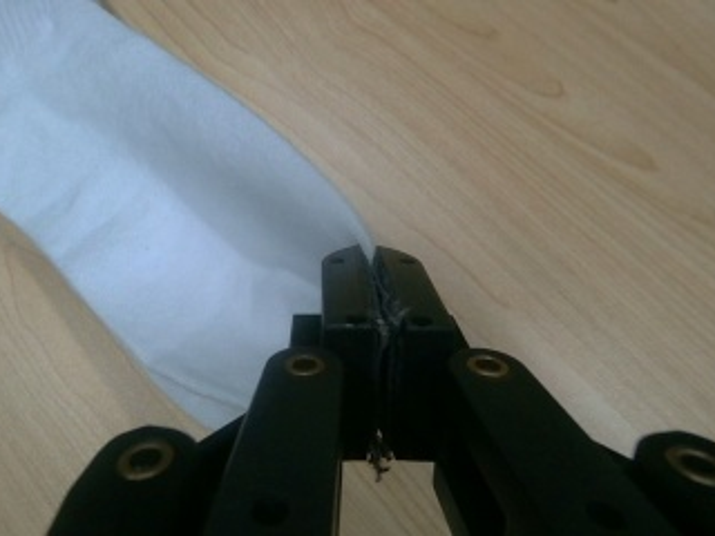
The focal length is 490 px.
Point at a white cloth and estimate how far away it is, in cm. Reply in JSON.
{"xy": [182, 215], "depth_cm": 19.1}
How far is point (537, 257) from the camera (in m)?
0.194
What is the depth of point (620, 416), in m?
0.177
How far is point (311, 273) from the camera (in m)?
0.177
